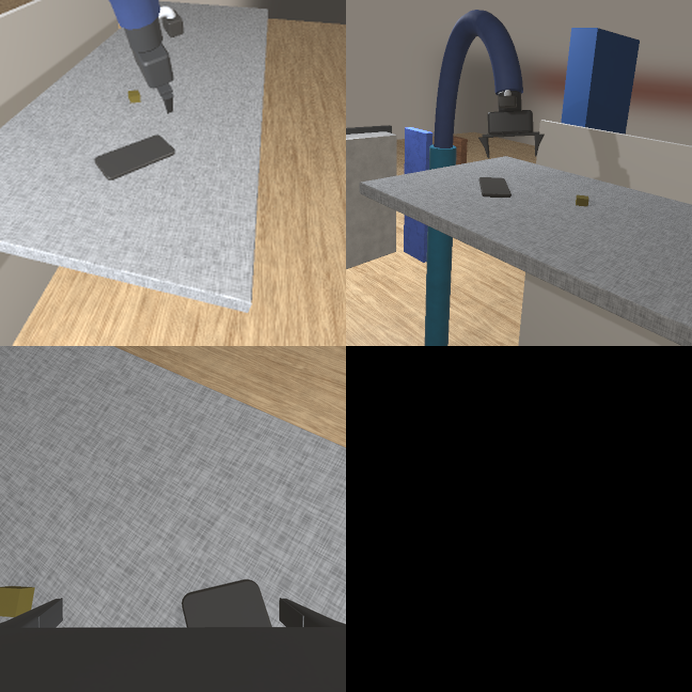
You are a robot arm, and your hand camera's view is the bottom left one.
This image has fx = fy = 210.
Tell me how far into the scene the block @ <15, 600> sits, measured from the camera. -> Measured from the camera, the block @ <15, 600> is 7.9 inches away.
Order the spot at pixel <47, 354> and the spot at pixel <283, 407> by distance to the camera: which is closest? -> Between the spot at pixel <47, 354> and the spot at pixel <283, 407>, the lens is nearest to the spot at pixel <47, 354>.
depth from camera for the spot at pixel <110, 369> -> The depth of the spot at pixel <110, 369> is 10.6 inches.
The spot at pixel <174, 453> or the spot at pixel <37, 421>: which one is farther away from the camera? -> Between the spot at pixel <174, 453> and the spot at pixel <37, 421>, the object deeper in the scene is the spot at pixel <37, 421>.
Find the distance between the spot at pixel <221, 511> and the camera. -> The spot at pixel <221, 511> lies at roughly 8.3 inches from the camera.
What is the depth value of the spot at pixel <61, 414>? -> Measured from the camera, the spot at pixel <61, 414> is 10.4 inches away.
